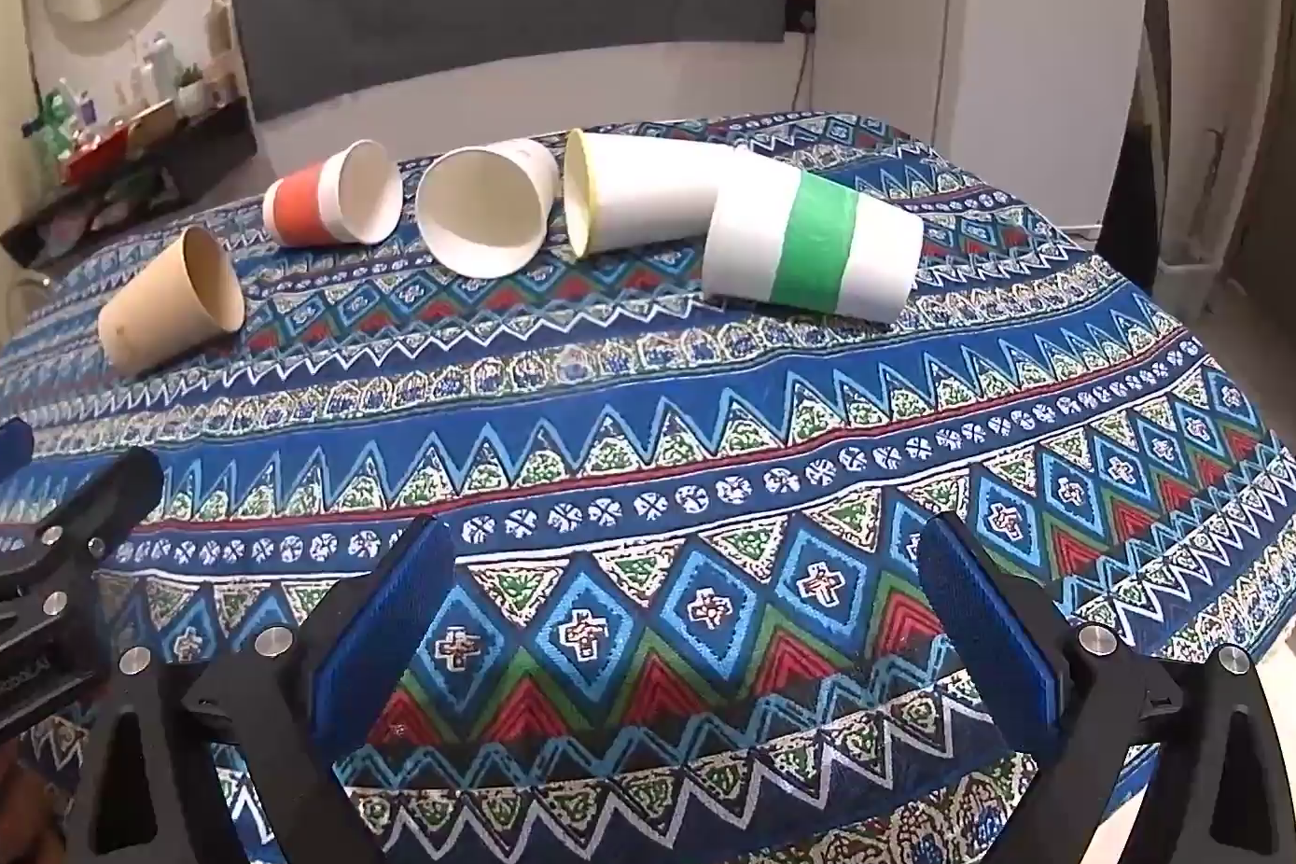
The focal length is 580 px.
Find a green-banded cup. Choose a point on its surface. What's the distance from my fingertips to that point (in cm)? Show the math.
Where the fingertips would meet: pixel (682, 517), depth ≈ 12.9 cm
Green-banded cup: pixel (812, 257), depth ≈ 23.4 cm
Ahead = object depth - fingertip depth = 23.4 - 12.9 = 10.5 cm
Right of the fingertips ≈ 5.5 cm
Down from the fingertips ≈ -7.9 cm
Total distance = √(ahead² + right² + down²) = √(10.5² + 5.5² + (-7.9)²) = 14.2 cm
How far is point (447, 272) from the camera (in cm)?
31.1
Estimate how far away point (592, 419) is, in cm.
21.6
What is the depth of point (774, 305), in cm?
27.5
